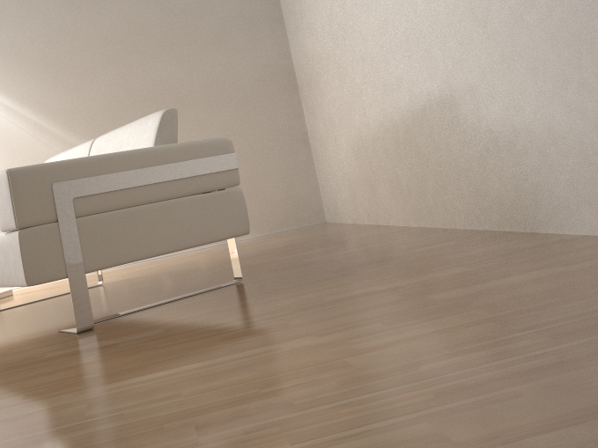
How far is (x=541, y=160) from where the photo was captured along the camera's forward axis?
2697mm

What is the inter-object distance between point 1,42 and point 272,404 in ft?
15.7

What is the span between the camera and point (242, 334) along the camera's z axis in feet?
6.61

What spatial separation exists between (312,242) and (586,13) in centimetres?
233

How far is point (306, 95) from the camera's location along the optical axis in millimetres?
5590

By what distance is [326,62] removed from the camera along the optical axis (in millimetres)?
4918

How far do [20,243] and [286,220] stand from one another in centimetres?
339

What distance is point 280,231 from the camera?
18.9 ft

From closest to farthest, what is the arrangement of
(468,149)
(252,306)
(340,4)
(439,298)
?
(439,298), (252,306), (468,149), (340,4)

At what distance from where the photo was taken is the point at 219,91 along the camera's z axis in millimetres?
5656

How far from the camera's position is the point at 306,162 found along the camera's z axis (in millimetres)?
5801

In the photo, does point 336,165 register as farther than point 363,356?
Yes

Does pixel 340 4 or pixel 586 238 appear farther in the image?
pixel 340 4

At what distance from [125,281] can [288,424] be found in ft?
10.4

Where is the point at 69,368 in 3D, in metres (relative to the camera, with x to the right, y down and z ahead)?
(-0.59, 0.36, 2.01)

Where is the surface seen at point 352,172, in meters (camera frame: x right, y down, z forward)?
(0.34, -0.32, 4.90)

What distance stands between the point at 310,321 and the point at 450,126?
161 centimetres

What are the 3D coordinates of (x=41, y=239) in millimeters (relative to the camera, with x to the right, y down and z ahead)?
(-845, 53, 2526)

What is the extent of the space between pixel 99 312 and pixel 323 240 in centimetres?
157

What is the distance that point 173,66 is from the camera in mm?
5579

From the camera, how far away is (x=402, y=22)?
357 cm

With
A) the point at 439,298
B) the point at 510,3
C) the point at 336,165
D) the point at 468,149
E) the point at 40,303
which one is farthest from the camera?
the point at 336,165

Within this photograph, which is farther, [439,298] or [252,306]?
[252,306]
